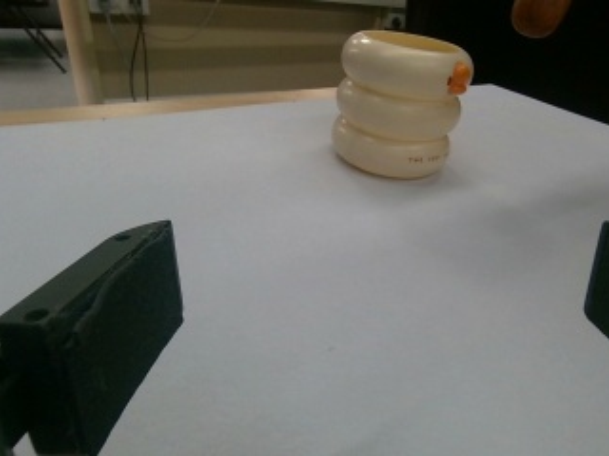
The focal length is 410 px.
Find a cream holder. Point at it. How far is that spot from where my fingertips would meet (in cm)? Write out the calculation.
Where the fingertips would meet: pixel (375, 235), depth: about 11.2 cm
Cream holder: pixel (408, 71), depth: about 29.1 cm
Forward = object depth - fingertip depth = 29.1 - 11.2 = 17.9 cm
Right of the fingertips: about 3.9 cm
Down from the fingertips: about -11.3 cm
Distance = sqrt(forward^2 + right^2 + down^2) = sqrt(17.9^2 + 3.9^2 + (-11.3)^2) = 21.5 cm
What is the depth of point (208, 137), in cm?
36.7
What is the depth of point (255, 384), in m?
0.167
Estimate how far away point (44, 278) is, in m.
0.201
